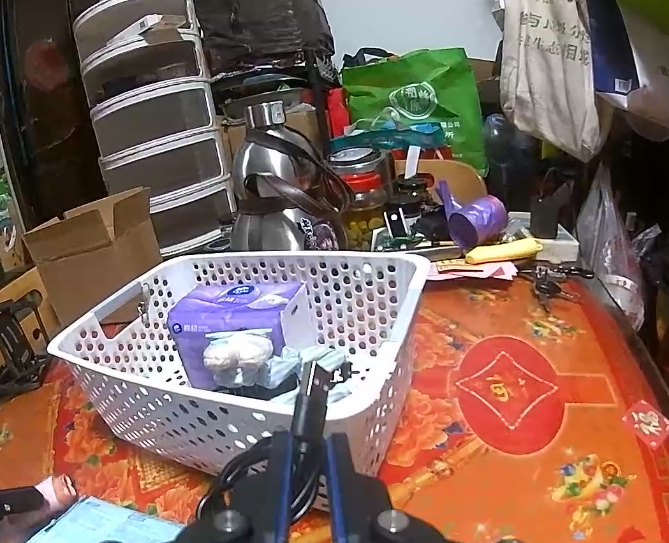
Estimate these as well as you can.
| the spot at pixel [499, 162] depth from viewpoint (m) | 1.04 |
| distance camera to the spot at pixel [48, 456] (m) | 0.31 |
| nearer to lens (the spot at pixel [223, 108] / the spot at pixel [198, 374]) | spot at pixel [198, 374] |
| the spot at pixel [289, 313] distance to camera (m) | 0.32 |
